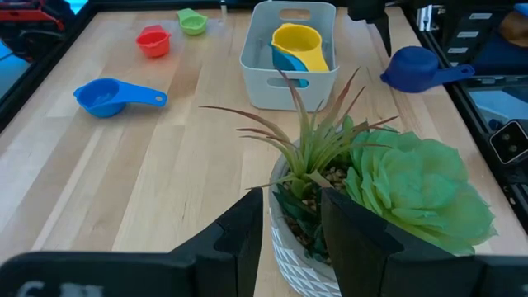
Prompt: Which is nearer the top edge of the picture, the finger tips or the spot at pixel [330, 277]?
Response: the finger tips

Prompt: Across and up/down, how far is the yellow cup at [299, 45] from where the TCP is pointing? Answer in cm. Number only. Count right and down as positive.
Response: [4.3, -6.9]

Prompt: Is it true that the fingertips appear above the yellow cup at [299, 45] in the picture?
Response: no

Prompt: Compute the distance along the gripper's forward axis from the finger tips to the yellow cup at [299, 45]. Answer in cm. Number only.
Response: 38.4

